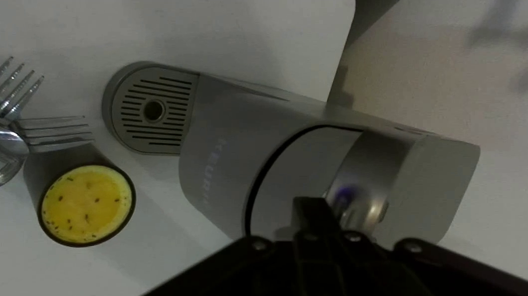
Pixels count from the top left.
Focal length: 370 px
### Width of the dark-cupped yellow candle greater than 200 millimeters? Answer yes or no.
No

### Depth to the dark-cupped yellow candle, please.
359 millimeters

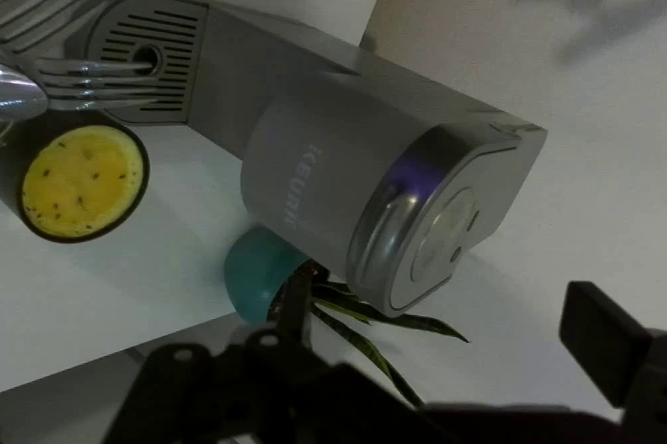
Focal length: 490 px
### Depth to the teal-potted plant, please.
643 millimeters

